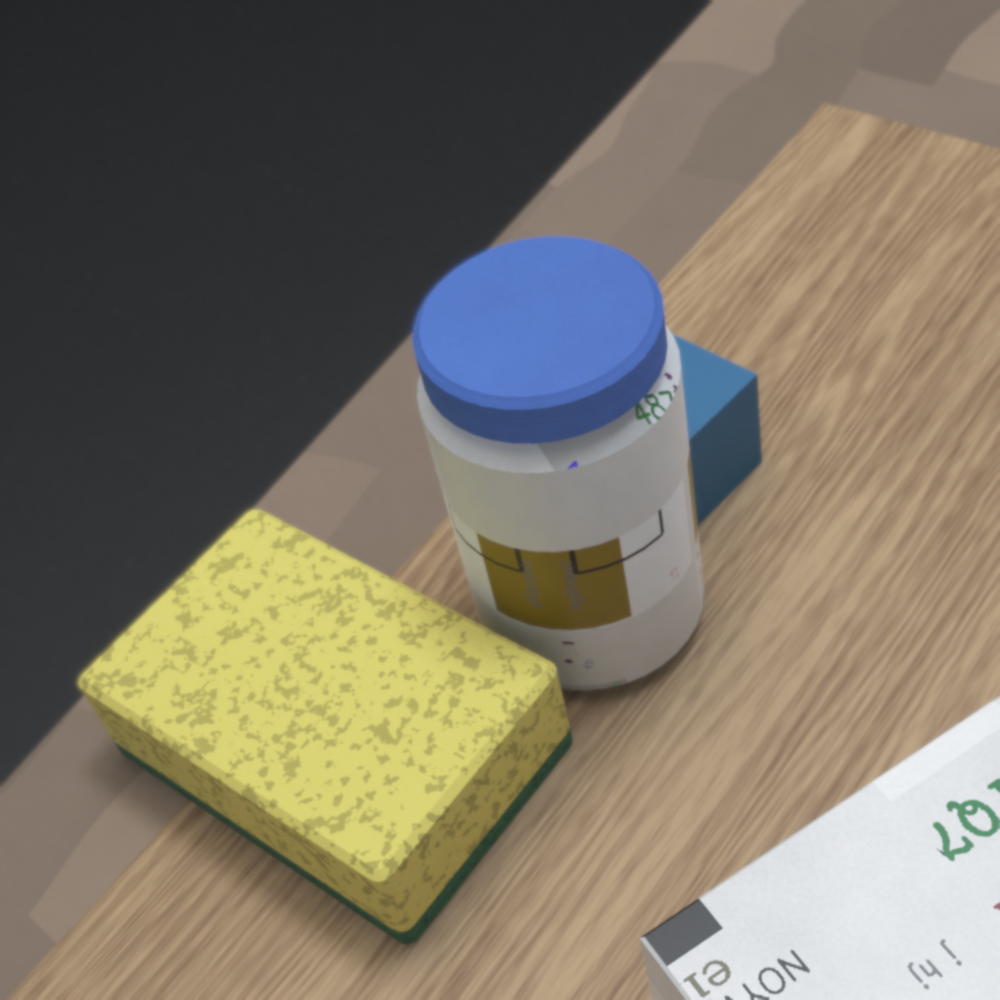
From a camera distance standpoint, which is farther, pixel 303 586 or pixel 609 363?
pixel 303 586

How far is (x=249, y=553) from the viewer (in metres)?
0.43

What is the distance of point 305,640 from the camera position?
405mm

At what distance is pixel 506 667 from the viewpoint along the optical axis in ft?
1.28

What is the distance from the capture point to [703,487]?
448 millimetres

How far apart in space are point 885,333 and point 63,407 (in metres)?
1.43

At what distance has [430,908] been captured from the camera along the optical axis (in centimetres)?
38.2

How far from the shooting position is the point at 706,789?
39.7 centimetres

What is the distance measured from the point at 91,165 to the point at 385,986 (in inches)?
74.76

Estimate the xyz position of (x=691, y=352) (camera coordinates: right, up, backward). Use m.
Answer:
(0.056, 0.043, -0.452)

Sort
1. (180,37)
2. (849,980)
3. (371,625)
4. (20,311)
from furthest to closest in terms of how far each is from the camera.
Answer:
(180,37)
(20,311)
(371,625)
(849,980)

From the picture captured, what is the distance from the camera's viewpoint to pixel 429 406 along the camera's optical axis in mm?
369

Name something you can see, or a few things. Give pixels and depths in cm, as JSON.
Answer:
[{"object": "jar", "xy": [564, 454], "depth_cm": 35.2}]

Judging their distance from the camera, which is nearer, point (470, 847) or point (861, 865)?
point (861, 865)

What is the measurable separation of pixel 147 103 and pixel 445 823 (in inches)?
78.27

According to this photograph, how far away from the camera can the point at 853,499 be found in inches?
17.84

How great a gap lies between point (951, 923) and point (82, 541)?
142.9 cm

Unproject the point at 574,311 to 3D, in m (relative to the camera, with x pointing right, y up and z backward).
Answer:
(0.017, 0.044, -0.357)
